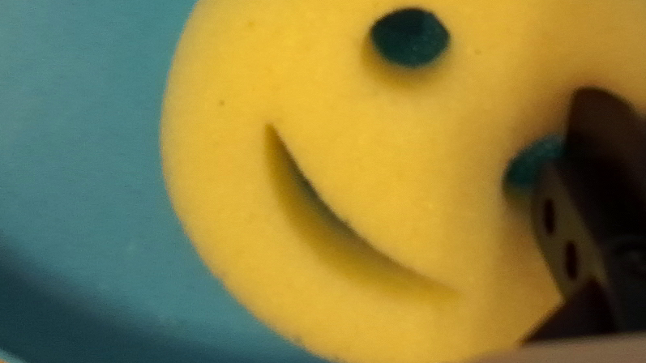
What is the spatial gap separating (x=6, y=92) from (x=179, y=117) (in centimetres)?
5.3

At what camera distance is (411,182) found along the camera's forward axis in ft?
0.514

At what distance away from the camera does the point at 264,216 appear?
0.161 metres

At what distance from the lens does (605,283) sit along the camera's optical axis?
0.111m

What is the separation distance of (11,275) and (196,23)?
0.086m

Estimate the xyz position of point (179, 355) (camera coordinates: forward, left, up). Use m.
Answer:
(0.214, 0.036, -0.043)

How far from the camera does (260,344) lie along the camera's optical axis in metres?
0.220

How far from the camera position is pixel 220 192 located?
0.159 meters

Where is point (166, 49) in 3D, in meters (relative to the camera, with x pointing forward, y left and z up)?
(0.186, 0.034, 0.029)

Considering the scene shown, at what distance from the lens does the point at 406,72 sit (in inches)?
6.21

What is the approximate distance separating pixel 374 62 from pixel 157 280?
88 millimetres

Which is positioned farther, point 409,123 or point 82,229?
point 82,229

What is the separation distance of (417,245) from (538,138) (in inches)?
1.15

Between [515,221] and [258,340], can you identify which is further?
[258,340]

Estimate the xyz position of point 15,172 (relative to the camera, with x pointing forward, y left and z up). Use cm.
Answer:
(19.3, 7.0, 0.2)

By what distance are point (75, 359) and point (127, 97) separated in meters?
0.063

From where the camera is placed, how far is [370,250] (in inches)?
6.69

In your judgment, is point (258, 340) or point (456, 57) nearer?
point (456, 57)

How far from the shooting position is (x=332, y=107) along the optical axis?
0.153m

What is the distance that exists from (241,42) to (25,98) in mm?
63

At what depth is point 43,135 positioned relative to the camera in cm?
19.0
